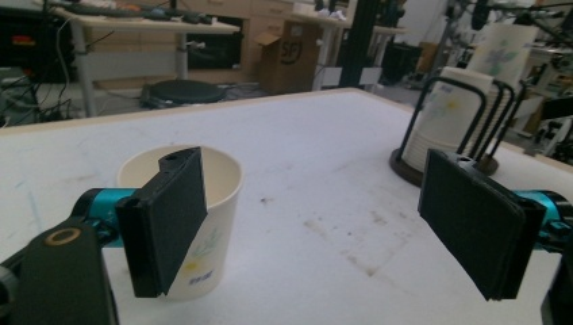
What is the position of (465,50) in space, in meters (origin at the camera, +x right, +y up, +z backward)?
(2.380, 1.484, -3.873)

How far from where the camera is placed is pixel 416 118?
375 millimetres

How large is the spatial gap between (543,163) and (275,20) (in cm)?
272.3

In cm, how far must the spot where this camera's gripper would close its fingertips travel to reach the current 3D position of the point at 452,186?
4.8

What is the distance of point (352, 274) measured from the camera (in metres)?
0.23

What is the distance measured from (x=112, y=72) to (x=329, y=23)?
1499 millimetres

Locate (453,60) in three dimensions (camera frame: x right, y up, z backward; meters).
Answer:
(2.312, 1.415, -4.041)

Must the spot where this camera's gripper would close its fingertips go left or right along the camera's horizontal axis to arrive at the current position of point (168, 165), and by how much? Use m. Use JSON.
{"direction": "left", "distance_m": 0.046}

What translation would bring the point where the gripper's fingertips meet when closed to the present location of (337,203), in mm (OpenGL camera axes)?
(43, -36, -195)

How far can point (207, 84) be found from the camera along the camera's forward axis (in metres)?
1.34

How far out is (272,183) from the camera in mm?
325

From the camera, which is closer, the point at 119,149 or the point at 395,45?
the point at 119,149

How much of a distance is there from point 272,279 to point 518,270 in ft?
0.56

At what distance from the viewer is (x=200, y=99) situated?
3.836 feet

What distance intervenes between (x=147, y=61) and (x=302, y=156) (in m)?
1.79

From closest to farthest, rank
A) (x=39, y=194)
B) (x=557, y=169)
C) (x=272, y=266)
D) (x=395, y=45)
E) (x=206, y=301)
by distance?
1. (x=206, y=301)
2. (x=272, y=266)
3. (x=39, y=194)
4. (x=557, y=169)
5. (x=395, y=45)

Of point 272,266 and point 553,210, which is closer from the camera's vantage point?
point 553,210

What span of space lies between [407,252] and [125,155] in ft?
1.03

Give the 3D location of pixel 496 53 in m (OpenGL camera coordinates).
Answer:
(0.270, 0.140, -0.373)

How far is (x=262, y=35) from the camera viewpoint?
8.963 feet

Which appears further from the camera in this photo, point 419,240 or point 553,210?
point 419,240

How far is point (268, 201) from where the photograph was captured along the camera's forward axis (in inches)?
11.65

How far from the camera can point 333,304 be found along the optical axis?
0.670ft

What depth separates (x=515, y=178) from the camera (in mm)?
432

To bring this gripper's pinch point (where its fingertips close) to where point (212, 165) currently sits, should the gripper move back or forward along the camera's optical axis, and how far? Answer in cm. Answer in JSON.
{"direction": "forward", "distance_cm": 8.2}

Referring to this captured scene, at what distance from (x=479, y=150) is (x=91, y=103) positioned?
1.77m

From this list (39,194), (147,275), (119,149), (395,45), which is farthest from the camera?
(395,45)
